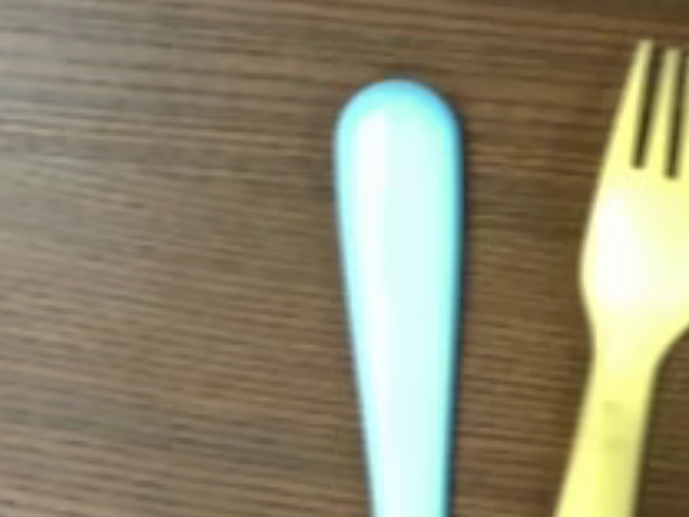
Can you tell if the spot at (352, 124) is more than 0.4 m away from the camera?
no

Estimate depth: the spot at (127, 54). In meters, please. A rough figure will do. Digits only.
0.21

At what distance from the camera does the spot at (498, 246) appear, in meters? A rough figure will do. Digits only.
0.20

